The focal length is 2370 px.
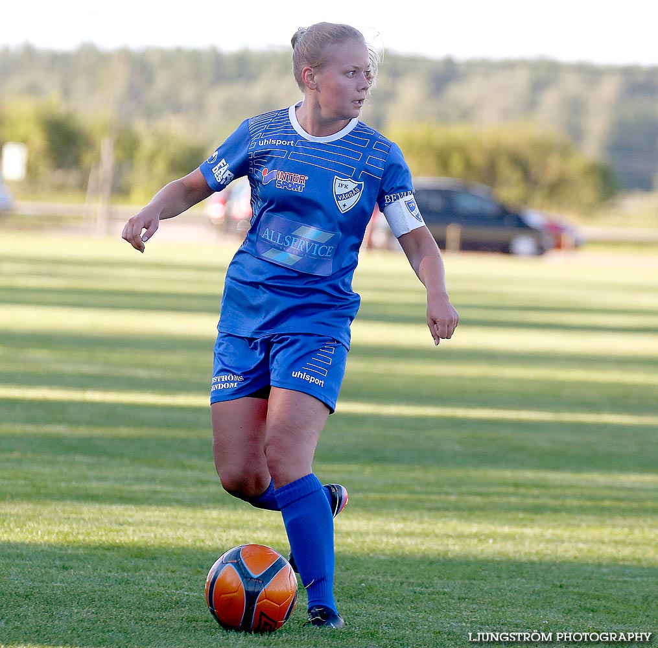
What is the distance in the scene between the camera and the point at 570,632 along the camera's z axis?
8.43 m

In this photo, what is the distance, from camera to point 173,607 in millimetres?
8461

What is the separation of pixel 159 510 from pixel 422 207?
62642mm

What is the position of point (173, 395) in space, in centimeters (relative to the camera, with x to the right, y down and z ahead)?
(-132, 61, 2014)

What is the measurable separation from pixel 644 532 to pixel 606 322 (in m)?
26.4

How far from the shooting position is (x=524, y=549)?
37.2 feet

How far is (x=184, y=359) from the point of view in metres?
24.9

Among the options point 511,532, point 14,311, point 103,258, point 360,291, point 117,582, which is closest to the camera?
point 117,582

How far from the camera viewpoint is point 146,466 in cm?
1416

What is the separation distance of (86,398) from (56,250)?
43780mm

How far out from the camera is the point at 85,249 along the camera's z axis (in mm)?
66000

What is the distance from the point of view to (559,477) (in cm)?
1527

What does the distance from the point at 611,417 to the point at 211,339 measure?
925 centimetres

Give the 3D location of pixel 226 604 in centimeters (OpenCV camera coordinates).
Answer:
(-35, 95, 802)

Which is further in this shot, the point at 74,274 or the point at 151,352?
the point at 74,274

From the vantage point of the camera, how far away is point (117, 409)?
18250 mm

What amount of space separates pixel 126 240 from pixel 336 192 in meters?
0.83

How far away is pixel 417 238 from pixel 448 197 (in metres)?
66.2

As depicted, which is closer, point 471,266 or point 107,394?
point 107,394

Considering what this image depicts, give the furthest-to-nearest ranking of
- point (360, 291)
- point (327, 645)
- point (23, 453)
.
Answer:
point (360, 291) → point (23, 453) → point (327, 645)

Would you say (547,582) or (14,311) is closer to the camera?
(547,582)

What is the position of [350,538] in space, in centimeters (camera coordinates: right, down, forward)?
(10, 102, 1131)

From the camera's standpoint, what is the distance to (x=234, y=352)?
8516mm
